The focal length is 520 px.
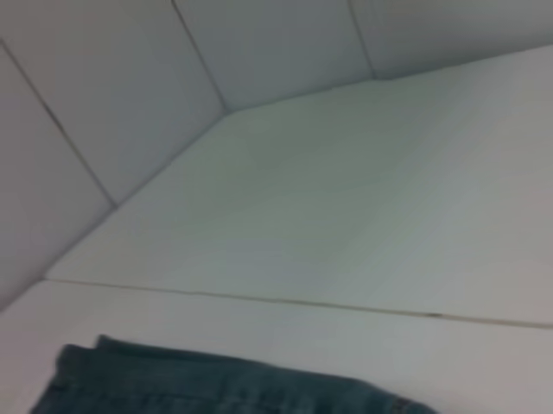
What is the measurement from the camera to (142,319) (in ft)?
2.062

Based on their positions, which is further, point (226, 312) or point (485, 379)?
point (226, 312)

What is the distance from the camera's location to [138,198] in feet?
3.302

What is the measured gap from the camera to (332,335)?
18.28 inches

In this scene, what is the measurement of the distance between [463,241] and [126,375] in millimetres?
362

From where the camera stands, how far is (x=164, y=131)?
1.076 meters

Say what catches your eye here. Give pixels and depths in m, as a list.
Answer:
- shorts [217,383]: 0.475 m

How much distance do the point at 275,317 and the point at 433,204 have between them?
20.9 cm

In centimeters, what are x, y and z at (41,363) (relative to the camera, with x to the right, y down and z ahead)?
(-29.4, 19.0, 64.7)

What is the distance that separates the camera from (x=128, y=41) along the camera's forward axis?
0.995m

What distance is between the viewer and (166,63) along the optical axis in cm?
106.2

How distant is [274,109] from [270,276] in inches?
24.00

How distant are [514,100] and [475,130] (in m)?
0.079

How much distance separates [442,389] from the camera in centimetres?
37.2

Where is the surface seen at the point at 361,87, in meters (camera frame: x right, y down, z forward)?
(0.152, -0.232, 1.005)

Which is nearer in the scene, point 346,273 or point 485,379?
point 485,379

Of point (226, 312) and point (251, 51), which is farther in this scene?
point (251, 51)

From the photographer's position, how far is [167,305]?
2.072 ft
